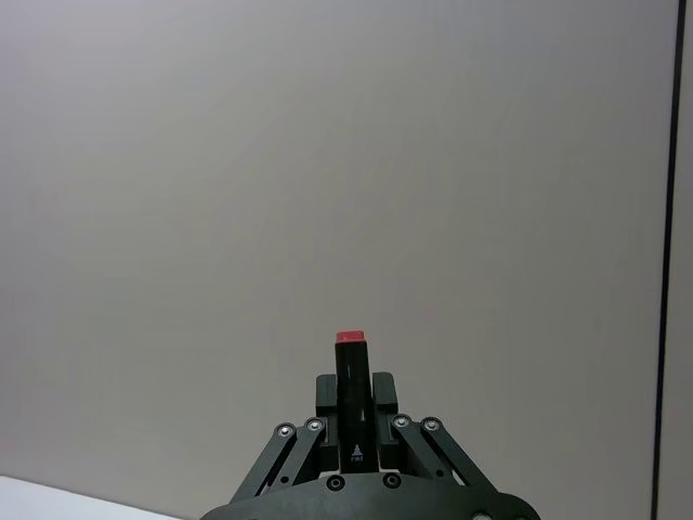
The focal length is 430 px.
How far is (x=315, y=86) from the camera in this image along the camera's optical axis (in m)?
0.35

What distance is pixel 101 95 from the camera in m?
0.43

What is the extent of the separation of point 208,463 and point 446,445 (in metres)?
0.43

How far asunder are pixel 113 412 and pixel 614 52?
60.7cm

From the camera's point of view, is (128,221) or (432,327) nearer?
(432,327)

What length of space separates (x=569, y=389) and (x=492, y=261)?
4.58 inches

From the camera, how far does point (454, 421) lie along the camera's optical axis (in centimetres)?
36.9

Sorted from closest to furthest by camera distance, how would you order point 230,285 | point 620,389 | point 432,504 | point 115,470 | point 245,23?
1. point 432,504
2. point 620,389
3. point 245,23
4. point 230,285
5. point 115,470

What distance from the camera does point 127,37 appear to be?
0.40 meters

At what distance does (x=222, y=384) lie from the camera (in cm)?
45.0

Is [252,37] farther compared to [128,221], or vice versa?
[128,221]

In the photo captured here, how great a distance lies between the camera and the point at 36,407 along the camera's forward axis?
1.852 ft

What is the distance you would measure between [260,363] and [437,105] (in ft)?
0.95

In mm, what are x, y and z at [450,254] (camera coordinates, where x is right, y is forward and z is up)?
(85, 341, 5)

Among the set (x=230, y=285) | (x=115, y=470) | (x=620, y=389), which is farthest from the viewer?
(x=115, y=470)

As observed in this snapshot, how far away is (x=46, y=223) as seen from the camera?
48.7cm

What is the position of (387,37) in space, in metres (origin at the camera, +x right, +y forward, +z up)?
(0.033, 0.324, 0.171)

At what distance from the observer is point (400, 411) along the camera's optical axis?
385 millimetres

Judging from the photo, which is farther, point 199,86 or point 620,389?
point 199,86

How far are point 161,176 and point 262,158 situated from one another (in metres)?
0.12

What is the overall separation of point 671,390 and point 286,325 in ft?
1.02

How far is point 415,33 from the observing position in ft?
1.04

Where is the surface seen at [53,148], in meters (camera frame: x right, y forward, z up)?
(-0.317, 0.461, 0.122)
